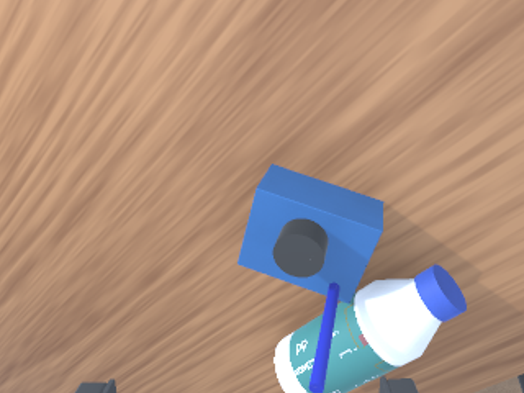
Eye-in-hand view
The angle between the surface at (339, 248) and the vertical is 90°.
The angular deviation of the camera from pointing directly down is 32°.
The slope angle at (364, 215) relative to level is 89°.
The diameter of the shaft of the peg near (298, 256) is 2.8 cm.
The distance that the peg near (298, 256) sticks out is 1.6 cm.
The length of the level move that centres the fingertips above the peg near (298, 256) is 2.2 cm.
